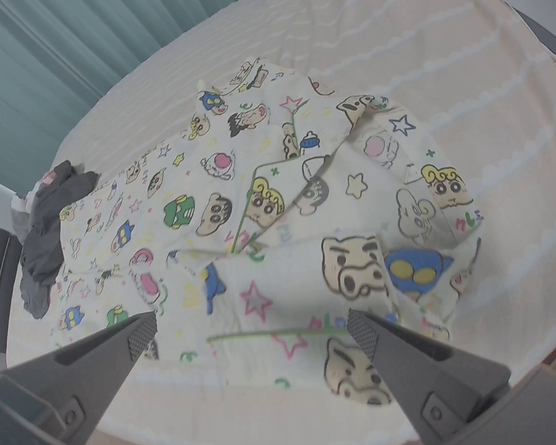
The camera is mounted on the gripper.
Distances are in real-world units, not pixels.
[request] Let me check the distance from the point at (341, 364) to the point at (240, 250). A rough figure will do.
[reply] about 5 inches
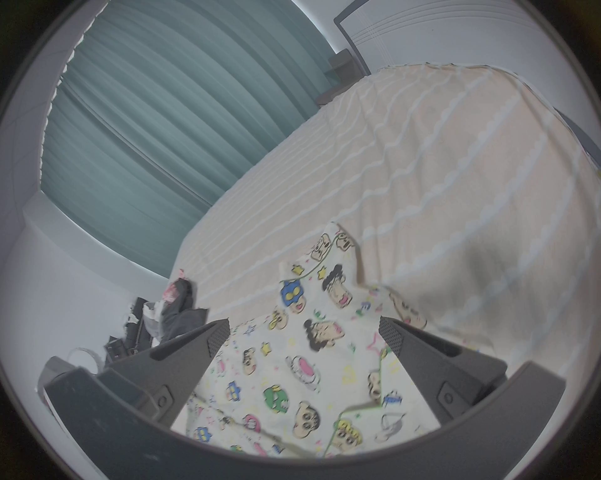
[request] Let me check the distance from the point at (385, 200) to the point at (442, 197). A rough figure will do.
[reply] about 4 inches
